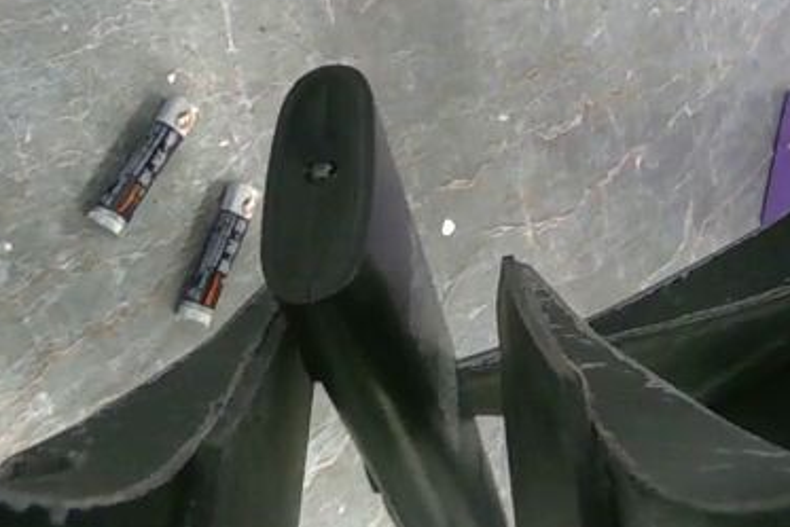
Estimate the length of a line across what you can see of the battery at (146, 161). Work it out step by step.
True size ≈ 4.0 cm
Edges: (102, 225), (188, 102)
Apparent size = √((188 - 102)² + (225 - 102)²) = 150 px
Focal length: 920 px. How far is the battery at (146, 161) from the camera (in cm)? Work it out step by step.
Depth = focal length × true size / apparent size = 920 × 4.0 / 150 = 24.5 cm
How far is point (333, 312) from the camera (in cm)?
10.9
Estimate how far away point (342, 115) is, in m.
0.122
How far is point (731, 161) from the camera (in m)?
0.570
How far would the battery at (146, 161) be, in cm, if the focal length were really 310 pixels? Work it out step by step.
Depth = focal length × true size / apparent size = 310 × 4.0 / 150 = 8.3 cm
